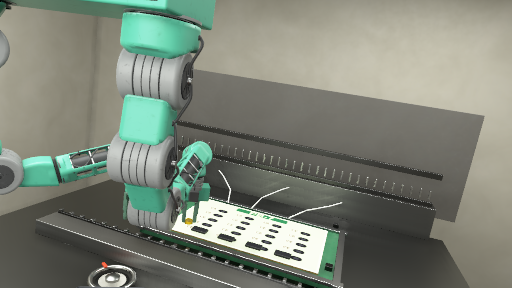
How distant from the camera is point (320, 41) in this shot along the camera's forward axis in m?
2.675

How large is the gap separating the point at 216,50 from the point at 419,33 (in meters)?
1.605

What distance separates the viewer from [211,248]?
118.9cm

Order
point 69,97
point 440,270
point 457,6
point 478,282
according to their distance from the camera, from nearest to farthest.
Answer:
point 440,270
point 457,6
point 478,282
point 69,97

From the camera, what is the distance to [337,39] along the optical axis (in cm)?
263.6

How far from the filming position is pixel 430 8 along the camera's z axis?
2427 millimetres

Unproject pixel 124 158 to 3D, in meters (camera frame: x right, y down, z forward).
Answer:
(-0.235, 0.026, 0.605)

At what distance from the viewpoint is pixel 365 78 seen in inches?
102.93

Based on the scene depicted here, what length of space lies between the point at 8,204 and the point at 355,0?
3187 mm

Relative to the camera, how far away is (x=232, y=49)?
9.483ft

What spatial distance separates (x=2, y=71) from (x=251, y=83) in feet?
6.171

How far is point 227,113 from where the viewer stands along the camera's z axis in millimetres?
2168

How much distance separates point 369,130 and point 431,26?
111.1 cm

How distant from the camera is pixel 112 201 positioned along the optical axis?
1.522 meters

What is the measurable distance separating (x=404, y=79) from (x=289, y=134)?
1.107 meters

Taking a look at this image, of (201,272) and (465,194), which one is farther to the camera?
(465,194)

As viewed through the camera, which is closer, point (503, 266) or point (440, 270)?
point (440, 270)

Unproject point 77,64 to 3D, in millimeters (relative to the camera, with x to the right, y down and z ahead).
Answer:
(-1646, -733, 3117)

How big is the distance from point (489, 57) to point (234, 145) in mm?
1883

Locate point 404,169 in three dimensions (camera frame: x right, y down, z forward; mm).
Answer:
(782, 134, 1779)

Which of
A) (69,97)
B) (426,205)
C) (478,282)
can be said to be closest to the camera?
(426,205)

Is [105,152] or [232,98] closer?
[105,152]

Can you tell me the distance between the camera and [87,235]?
110.8 cm
